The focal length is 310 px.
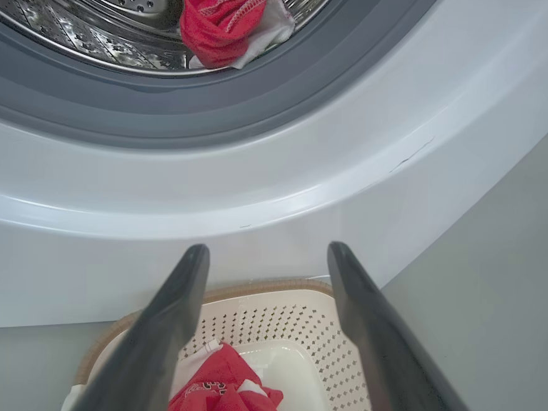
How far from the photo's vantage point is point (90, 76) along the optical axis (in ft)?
0.619

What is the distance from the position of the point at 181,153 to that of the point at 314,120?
89 millimetres

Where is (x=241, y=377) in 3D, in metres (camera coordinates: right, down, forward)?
(-0.034, 0.182, 0.321)

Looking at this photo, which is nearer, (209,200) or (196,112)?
(196,112)

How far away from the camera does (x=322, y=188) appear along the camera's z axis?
23.6cm

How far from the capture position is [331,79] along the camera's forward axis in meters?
0.173

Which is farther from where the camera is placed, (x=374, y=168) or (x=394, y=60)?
(x=374, y=168)

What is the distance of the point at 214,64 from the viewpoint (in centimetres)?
20.2

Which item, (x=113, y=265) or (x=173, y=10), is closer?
(x=173, y=10)

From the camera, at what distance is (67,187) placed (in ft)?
0.666

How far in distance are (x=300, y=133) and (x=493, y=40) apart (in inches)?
4.71

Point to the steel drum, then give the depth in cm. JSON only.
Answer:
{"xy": [160, 39], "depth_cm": 20.5}

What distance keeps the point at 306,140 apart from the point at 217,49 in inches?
3.29

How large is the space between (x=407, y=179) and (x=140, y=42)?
0.216 m

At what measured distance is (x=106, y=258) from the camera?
0.251 m

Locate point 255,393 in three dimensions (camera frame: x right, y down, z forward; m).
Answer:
(-0.019, 0.191, 0.309)

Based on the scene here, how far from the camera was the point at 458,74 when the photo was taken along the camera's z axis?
0.180 meters

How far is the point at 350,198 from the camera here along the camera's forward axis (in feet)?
0.780
